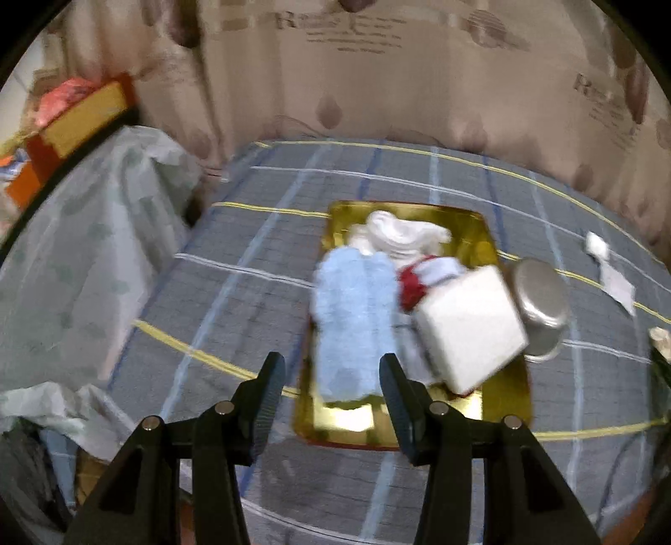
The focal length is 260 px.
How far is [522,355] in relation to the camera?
158mm

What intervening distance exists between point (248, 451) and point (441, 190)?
39.9 cm

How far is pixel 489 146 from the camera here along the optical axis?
37.2 centimetres

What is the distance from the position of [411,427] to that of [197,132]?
1.921ft

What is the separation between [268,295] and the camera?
0.267m

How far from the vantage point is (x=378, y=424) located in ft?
0.616

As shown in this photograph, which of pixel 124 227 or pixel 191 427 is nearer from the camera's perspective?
pixel 191 427

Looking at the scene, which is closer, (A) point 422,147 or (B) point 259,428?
(B) point 259,428

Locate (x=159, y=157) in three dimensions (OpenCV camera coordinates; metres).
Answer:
(-0.489, -0.375, 0.544)

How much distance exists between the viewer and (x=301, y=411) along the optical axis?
0.162 metres

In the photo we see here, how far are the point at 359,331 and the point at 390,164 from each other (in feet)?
1.114

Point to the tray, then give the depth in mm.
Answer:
[503, 403], 166 mm

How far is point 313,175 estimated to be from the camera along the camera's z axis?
390 mm

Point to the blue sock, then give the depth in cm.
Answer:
[357,323], 17.0 cm

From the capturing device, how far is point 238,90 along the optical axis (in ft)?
1.196

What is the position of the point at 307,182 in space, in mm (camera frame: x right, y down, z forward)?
(-37, -169, 381)

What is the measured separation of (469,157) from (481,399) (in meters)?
0.430

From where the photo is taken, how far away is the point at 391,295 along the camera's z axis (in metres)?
0.180

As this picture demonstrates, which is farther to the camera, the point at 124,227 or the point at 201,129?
the point at 124,227
